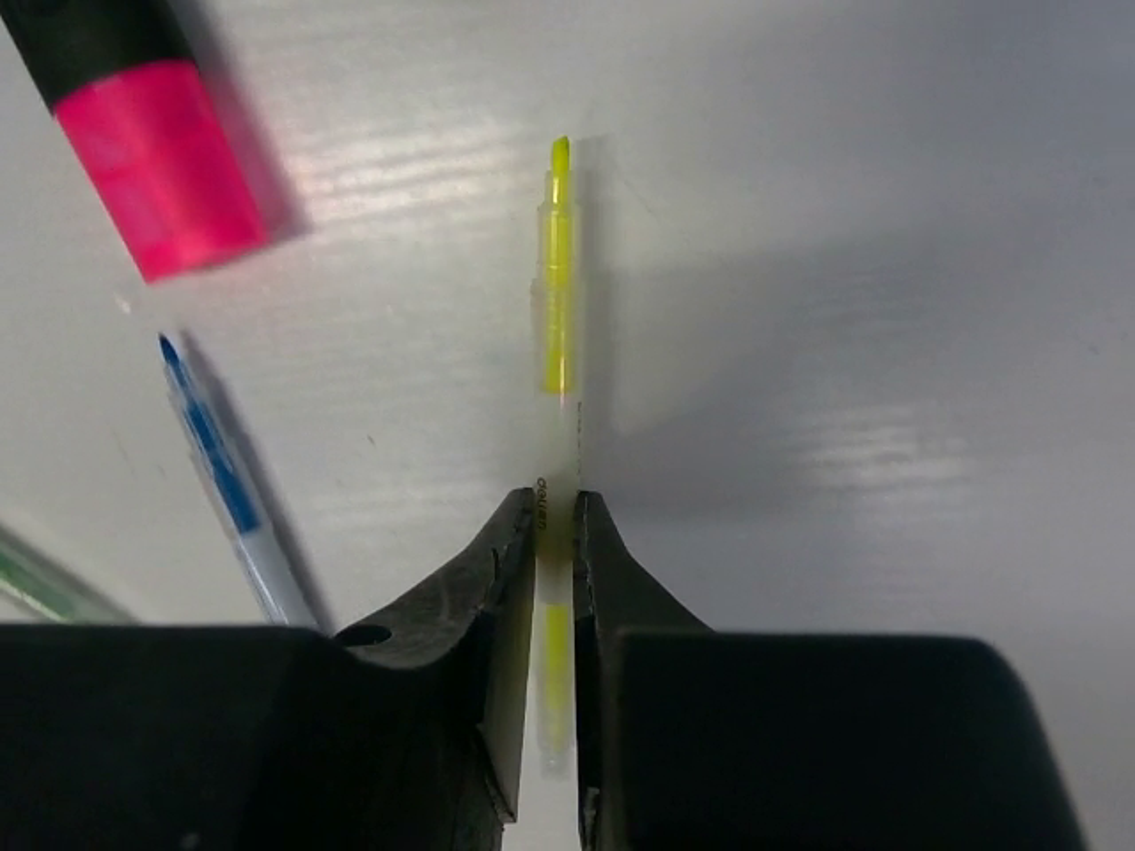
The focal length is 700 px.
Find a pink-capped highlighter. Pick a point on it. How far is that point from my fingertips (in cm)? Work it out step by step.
Where the fingertips would meet: pixel (555, 510), depth ≈ 14.9 cm
Pink-capped highlighter: pixel (112, 70), depth ≈ 11.5 cm
Forward = object depth - fingertip depth = 11.5 - 14.9 = -3.4 cm
Right of the fingertips ≈ -7.3 cm
Down from the fingertips ≈ -7.8 cm
Straight-line distance = √(forward² + right² + down²) = √((-3.4)² + (-7.3)² + (-7.8)²) = 11.2 cm
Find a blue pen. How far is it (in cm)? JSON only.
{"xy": [258, 548], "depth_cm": 16.0}
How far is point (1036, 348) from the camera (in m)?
0.138
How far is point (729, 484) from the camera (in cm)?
15.2
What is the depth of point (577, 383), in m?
0.145
